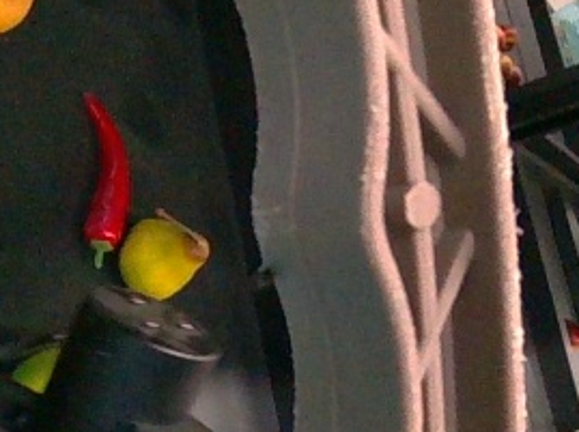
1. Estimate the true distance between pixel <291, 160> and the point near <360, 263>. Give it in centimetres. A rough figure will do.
It comes to 1 cm.
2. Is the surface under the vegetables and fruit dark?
Yes, it's dark.
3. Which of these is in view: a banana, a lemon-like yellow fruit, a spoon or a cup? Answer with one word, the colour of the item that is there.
Yellow
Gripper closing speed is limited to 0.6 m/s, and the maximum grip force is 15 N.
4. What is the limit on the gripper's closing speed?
The gripper's closing speed is limited to 0.6 m/s.
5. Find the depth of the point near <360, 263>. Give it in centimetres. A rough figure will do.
The depth is 7 cm.
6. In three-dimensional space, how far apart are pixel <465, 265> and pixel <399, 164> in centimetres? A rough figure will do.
approx 1 cm
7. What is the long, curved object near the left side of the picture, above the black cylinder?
It is a red chili pepper with a green stem.
